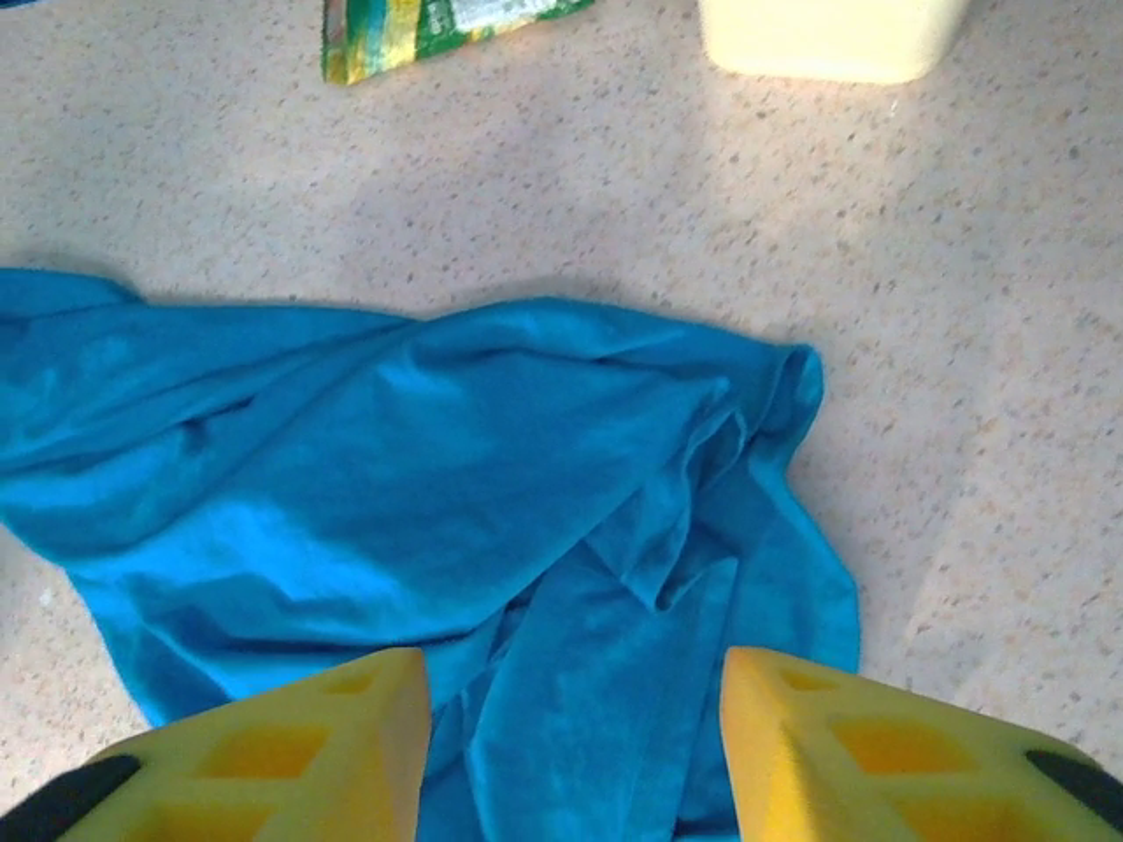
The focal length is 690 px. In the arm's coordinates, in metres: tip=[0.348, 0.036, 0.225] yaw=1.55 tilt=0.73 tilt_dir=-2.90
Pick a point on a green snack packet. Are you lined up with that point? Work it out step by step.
Green snack packet: at (372, 35)
Where the gripper would land if lowered vertically: (684, 625)
Error right in the picture ≈ -0.155 m
Error up in the picture ≈ 0.319 m
Picture right, in the arm's axes = (cos(yaw), sin(yaw)) = (cos(1.55), sin(1.55)) = (0.021, 1.000)
Picture up, in the arm's axes = (-sin(yaw), cos(yaw)) = (-1.000, 0.021)
Move = error right × picture right + error up × picture up = -0.155 × (0.021, 1.000) + 0.319 × (-1.000, 0.021) = (-0.322, -0.148) m
Target = tip + move = (0.348, 0.036) + (-0.322, -0.148) = (0.026, -0.112) m
Distance to move = √((-0.322)² + (-0.148)²) = 0.354 m
Lined up (within 0.02 m)? 0.354 ≥ 0.02, so no
